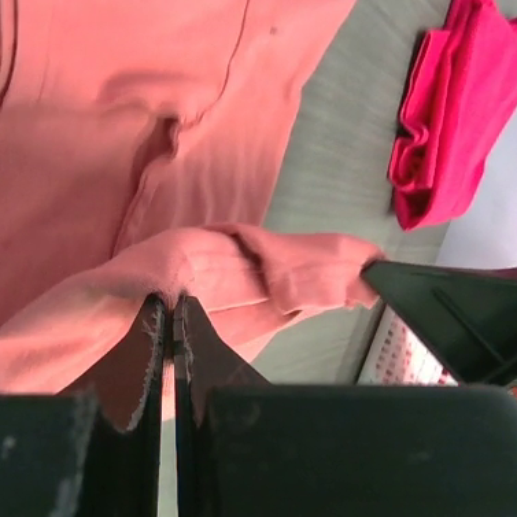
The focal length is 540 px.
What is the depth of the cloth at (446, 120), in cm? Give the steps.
Physical size ≈ 20.4 cm
Endpoints: (396, 213), (503, 16)
Size in the image = √((503 − 396)² + (213 − 16)²) = 224 px
Depth = focal length × physical size ÷ size in the image = 540 × 20.4 ÷ 224 = 49.2 cm
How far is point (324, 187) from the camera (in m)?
0.414
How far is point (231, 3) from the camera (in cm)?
24.8
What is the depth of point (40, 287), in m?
0.239
